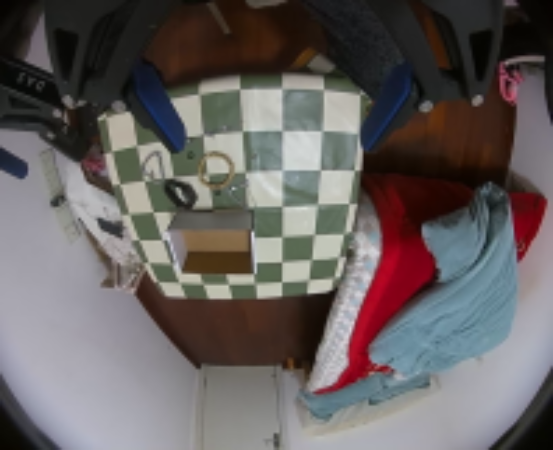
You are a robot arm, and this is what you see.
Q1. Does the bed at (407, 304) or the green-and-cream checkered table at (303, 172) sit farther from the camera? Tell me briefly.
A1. the bed

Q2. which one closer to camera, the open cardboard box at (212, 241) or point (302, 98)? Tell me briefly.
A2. Point (302, 98) is closest.

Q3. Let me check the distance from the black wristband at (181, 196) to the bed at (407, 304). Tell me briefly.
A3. Roughly 791 mm in a straight line.

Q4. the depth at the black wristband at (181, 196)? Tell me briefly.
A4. That's 430 mm.

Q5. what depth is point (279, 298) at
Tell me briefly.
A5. I'd estimate 1313 mm.

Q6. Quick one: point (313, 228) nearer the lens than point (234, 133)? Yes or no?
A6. no

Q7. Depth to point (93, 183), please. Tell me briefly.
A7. That's 601 mm.

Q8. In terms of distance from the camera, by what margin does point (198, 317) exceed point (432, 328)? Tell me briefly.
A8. Point (198, 317) sits 835 mm further back.

